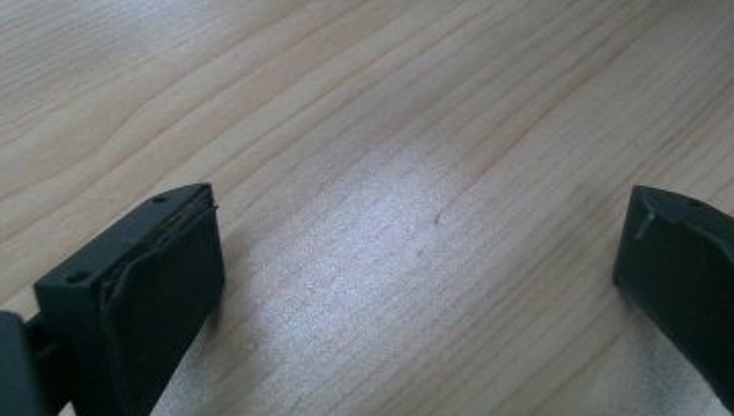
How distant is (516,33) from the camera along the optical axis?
0.13m

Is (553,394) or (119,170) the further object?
(119,170)

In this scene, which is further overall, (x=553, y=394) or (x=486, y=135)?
(x=486, y=135)

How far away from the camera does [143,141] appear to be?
11.6 cm

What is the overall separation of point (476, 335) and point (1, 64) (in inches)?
5.69

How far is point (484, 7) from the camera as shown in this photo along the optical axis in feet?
0.43

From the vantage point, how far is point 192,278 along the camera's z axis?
0.08 metres

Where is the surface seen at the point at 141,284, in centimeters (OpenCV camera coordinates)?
(-3.1, 1.1, 6.3)

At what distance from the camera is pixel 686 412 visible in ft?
0.28

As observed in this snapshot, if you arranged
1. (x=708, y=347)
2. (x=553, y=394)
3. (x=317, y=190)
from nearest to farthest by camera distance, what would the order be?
(x=708, y=347), (x=553, y=394), (x=317, y=190)

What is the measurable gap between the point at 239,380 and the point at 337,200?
0.04 meters

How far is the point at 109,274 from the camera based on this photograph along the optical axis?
59 millimetres

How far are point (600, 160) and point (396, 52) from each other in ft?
0.20

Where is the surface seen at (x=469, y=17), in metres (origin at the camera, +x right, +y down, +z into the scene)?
(0.031, -0.057, 0.131)

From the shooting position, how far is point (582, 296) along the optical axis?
96 mm

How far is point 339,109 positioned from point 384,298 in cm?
5.2

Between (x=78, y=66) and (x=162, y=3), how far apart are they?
3.0 cm

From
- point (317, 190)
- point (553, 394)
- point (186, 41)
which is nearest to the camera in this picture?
point (553, 394)

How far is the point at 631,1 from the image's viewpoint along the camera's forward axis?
0.434 feet

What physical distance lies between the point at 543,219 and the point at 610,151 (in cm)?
2.8

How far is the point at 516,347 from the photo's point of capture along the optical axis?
92mm

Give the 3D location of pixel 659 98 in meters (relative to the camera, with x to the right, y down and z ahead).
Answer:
(0.081, -0.030, 0.117)
